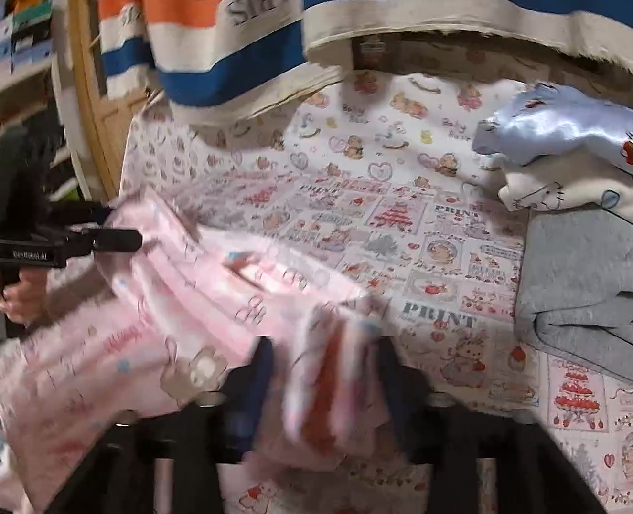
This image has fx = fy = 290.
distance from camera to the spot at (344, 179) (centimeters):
39.3
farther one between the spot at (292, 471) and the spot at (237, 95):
spot at (237, 95)
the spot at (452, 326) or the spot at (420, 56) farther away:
spot at (420, 56)
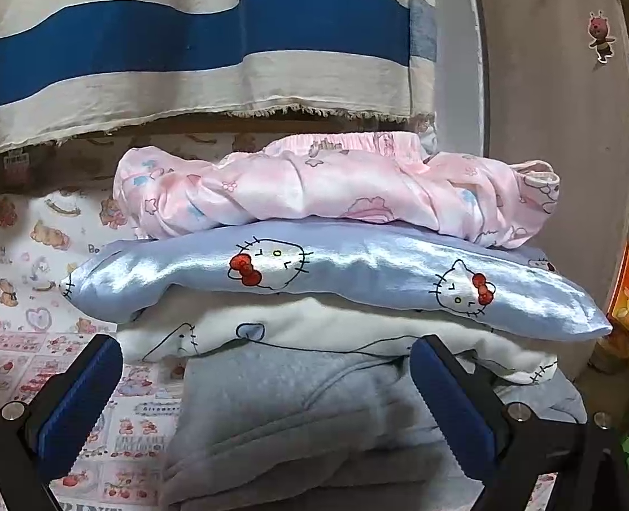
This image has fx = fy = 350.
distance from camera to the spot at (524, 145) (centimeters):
32.3
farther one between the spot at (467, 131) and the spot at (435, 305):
spot at (467, 131)
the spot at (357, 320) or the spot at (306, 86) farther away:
spot at (306, 86)
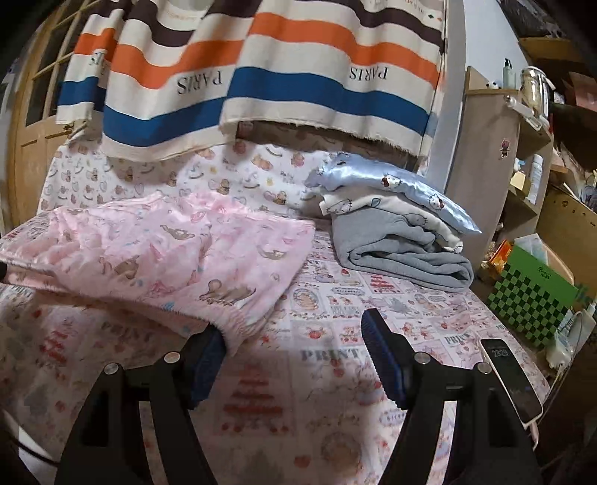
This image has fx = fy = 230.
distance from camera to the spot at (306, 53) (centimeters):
32.1
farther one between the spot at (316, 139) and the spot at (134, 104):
spot at (316, 139)
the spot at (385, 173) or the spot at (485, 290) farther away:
spot at (485, 290)
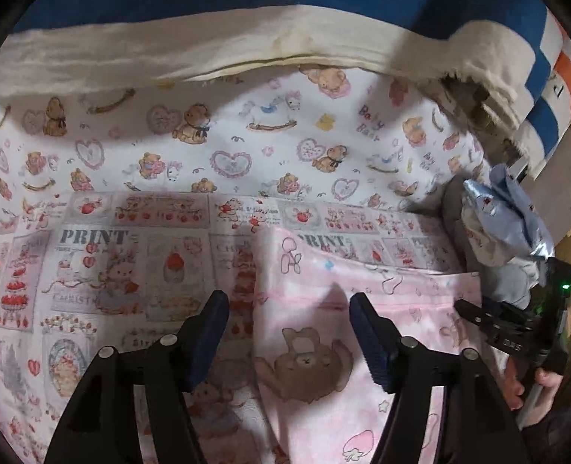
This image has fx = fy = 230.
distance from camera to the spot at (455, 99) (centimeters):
28.7
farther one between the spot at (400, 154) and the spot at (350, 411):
spot at (400, 154)
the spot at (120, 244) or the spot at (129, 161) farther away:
spot at (129, 161)
